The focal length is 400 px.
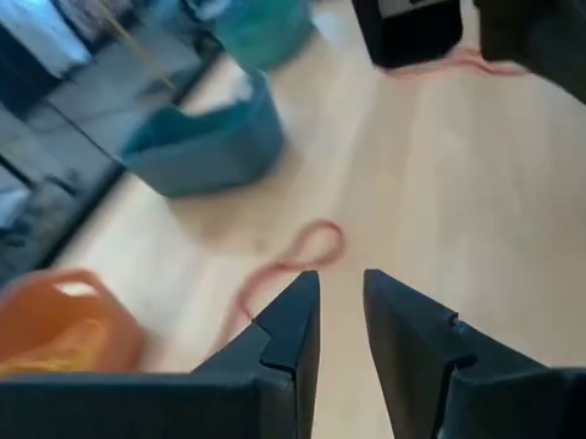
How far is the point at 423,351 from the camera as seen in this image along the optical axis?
64 millimetres

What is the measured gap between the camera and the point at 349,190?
301mm

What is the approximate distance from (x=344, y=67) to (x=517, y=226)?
0.973 feet

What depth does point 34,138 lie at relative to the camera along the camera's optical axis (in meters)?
3.954

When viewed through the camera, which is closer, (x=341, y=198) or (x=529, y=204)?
(x=529, y=204)

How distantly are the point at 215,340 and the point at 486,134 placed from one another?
0.775 feet

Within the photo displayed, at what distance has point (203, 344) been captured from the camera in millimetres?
257

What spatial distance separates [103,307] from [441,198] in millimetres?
228

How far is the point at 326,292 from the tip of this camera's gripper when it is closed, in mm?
139

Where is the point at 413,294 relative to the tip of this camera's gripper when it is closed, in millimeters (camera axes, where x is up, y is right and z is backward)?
(4, 14, 23)

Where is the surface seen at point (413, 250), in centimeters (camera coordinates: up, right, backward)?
(-1.9, 7.3, -23.9)

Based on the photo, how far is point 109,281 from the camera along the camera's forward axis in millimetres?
351

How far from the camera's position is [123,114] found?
139.89 inches

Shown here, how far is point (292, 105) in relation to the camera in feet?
1.439

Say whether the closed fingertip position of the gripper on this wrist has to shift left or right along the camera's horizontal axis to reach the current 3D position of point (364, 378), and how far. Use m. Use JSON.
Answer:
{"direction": "right", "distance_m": 0.024}

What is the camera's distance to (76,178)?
2.881 metres

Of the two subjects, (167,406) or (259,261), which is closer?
(167,406)

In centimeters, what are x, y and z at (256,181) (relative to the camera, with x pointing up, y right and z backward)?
(3.5, -3.3, -36.3)

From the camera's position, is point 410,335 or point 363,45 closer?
point 410,335

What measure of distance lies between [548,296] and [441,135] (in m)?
0.153

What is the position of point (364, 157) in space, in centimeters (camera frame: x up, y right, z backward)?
(5.0, 5.8, -32.1)

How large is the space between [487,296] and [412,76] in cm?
25.1

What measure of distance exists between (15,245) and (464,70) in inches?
115.46

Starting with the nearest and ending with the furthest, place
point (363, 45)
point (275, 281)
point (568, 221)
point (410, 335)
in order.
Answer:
point (410, 335)
point (568, 221)
point (275, 281)
point (363, 45)

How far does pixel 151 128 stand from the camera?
0.429 metres

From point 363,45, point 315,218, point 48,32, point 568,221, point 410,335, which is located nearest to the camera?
point 410,335

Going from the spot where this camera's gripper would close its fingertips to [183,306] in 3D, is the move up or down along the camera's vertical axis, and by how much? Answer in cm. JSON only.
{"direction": "down", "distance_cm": 4.3}
